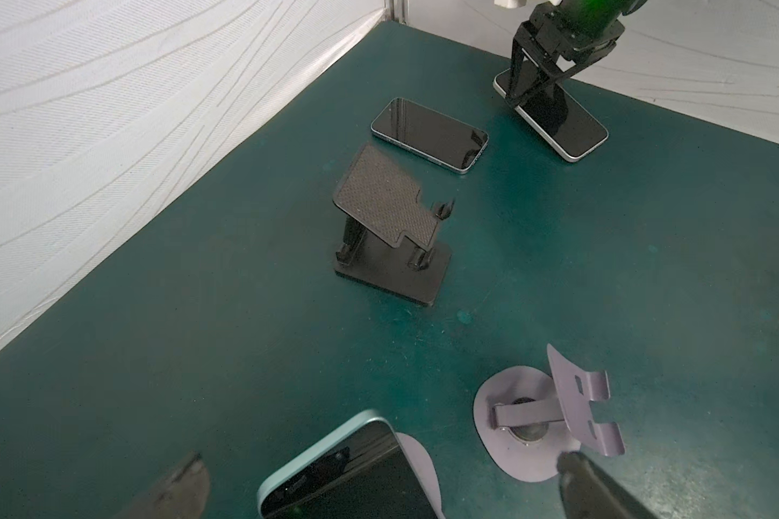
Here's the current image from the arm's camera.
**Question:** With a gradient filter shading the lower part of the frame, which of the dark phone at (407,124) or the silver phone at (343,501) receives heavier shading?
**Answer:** The silver phone

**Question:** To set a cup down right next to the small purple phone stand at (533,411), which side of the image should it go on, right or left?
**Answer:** Right

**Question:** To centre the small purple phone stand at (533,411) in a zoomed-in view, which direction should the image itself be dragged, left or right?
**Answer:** Left

